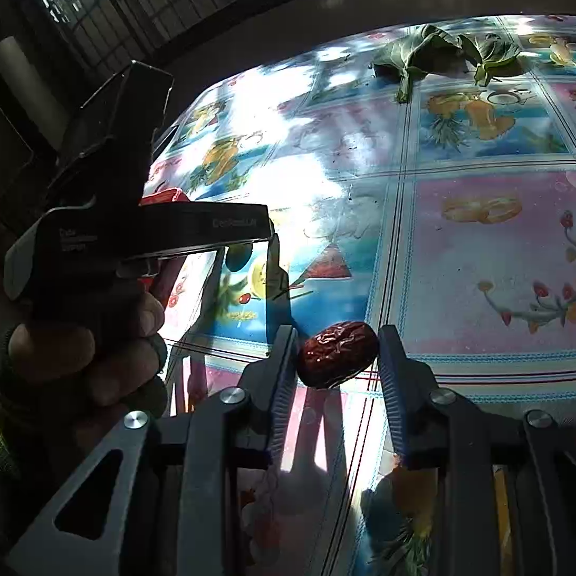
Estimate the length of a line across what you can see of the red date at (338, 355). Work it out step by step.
True span ≈ 2.0 cm
Opposite edges: (322, 330), (351, 377)
Span in the image = √((351 - 322)² + (377 - 330)²) = 55 px
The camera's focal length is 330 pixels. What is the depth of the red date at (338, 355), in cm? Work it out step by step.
Distance from the camera = focal length × true span / span in the image = 330 × 2.0 / 55 = 12.0 cm
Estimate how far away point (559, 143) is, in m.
0.197
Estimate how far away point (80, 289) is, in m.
0.083
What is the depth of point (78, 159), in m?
0.098
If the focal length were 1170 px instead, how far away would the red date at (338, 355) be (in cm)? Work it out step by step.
Distance from the camera = focal length × true span / span in the image = 1170 × 2.0 / 55 = 42.5 cm
